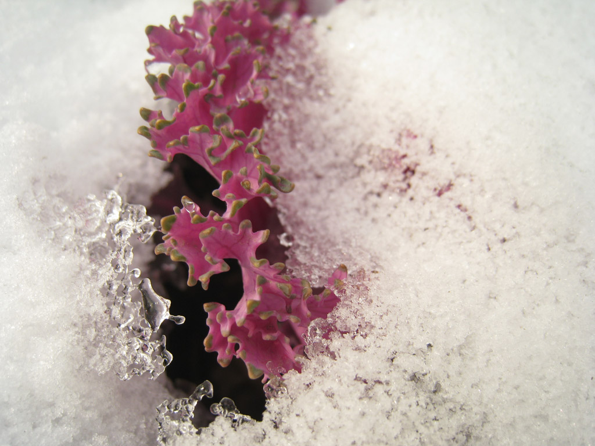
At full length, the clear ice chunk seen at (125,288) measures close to 4 cm.
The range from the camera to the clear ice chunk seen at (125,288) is 11 cm.
